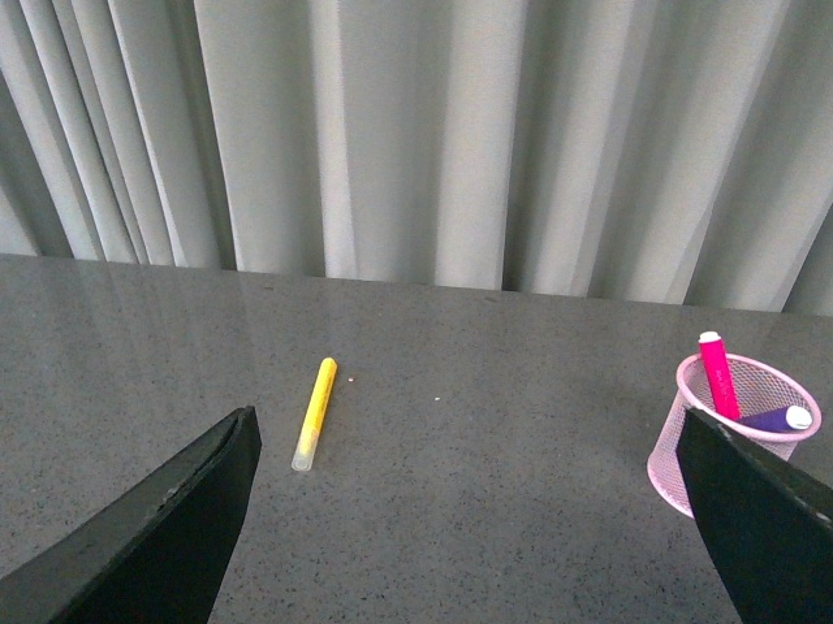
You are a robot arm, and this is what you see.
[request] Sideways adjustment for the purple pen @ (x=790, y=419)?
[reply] right 23.6cm
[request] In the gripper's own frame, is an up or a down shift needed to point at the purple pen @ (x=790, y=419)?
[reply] down
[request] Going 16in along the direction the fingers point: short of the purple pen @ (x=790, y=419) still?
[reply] no
